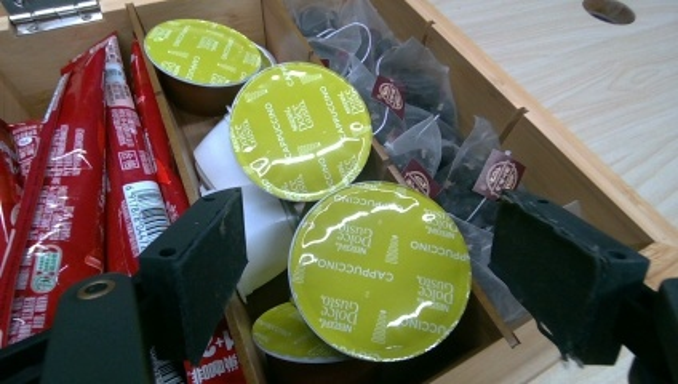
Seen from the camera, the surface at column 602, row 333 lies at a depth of 6.5 centimetres.
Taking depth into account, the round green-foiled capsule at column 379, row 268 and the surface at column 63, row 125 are 12.1 centimetres apart.
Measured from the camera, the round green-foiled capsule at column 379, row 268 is 8.8 centimetres away.
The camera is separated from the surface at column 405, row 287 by 8.6 centimetres.
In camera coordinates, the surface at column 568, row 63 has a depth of 29.5 centimetres.
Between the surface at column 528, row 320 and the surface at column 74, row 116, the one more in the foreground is the surface at column 528, row 320.
